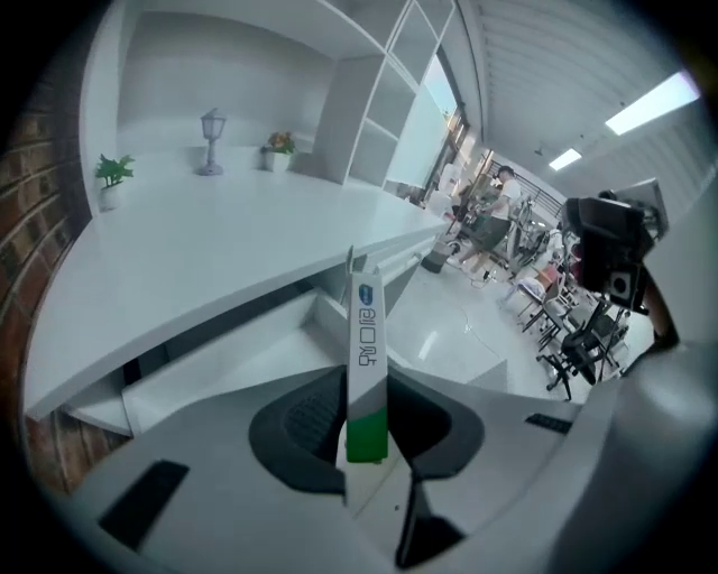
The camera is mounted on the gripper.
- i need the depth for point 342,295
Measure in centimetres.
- 31.1 cm
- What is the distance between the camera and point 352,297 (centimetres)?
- 10.3 cm
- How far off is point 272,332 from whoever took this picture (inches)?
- 10.3 in
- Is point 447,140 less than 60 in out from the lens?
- Nope
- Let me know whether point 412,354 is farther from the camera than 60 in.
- Nope
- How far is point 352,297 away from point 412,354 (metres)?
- 1.105 m
